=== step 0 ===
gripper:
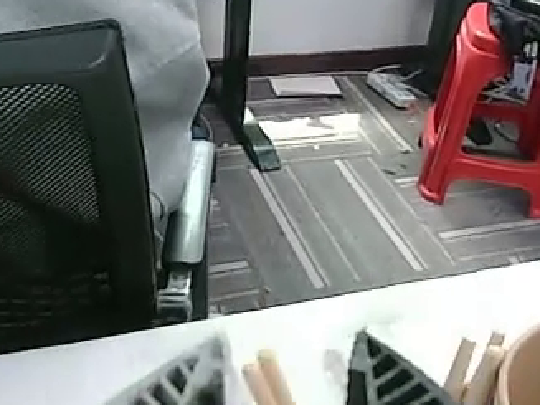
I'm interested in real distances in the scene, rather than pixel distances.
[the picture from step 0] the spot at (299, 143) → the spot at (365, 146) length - 0.19 meters
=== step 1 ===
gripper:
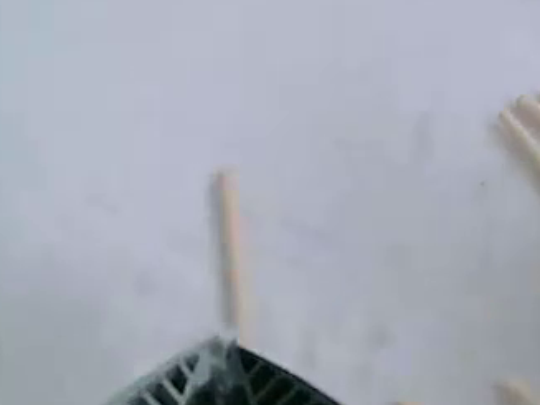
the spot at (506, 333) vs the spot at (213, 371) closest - the spot at (213, 371)
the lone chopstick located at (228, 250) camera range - 0.20 meters
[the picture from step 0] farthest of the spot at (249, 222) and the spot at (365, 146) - the spot at (365, 146)
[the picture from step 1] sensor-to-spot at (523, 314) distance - 0.19 meters
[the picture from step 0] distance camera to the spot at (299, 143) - 2.12 meters
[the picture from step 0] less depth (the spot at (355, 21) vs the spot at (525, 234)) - the spot at (525, 234)
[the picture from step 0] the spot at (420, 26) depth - 2.83 meters
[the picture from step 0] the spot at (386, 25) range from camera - 2.78 meters
